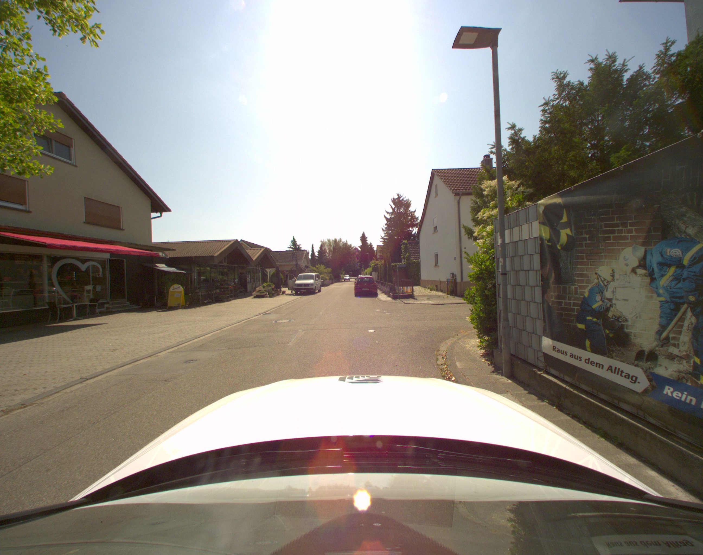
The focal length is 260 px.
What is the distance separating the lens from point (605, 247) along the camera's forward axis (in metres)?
2.33

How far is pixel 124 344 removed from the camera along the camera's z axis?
23.2ft

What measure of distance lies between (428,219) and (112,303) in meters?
22.2

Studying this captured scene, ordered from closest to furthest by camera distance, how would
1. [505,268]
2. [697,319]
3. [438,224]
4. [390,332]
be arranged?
1. [697,319]
2. [505,268]
3. [390,332]
4. [438,224]

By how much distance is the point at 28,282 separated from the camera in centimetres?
1260

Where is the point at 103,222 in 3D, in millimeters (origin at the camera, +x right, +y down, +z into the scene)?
(-13105, -2756, 13614)

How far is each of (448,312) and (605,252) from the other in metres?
8.24

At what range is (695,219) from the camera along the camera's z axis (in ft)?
5.61

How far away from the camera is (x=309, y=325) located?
8303mm

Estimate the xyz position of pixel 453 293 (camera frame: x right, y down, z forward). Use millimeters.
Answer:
(6373, 1125, 17192)

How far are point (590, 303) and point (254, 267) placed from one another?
28661 mm

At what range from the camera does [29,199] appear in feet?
34.9

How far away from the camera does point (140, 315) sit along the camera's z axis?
496 inches

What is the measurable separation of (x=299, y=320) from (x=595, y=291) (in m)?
8.45

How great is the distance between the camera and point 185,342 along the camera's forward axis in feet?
22.7

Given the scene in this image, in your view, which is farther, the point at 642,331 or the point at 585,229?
the point at 585,229

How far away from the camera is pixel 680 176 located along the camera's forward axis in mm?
1781

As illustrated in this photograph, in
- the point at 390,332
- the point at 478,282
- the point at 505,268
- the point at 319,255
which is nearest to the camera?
the point at 505,268

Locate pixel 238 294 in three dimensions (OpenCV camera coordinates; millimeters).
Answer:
(-10774, 1651, 24118)

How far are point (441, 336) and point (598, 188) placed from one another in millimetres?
4639

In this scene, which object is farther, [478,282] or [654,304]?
[478,282]

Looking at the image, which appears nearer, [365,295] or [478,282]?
[478,282]

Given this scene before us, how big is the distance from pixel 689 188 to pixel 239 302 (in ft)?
62.8
